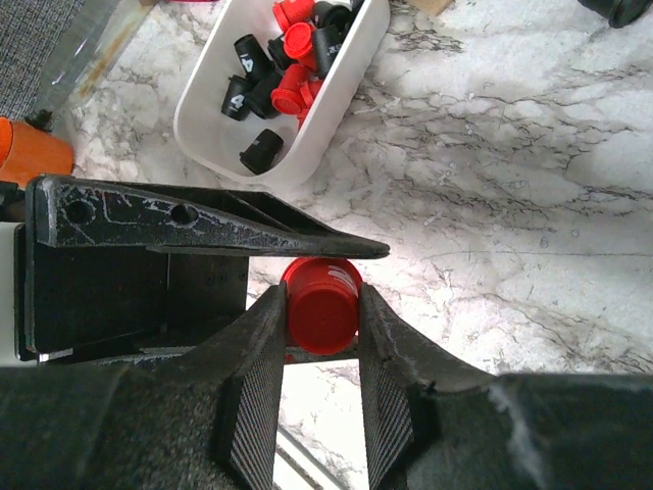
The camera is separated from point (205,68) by 413 millimetres.
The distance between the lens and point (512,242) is 315 millimetres.
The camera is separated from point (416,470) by 62 millimetres.
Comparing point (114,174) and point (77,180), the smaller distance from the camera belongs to point (77,180).
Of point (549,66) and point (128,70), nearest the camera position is point (549,66).
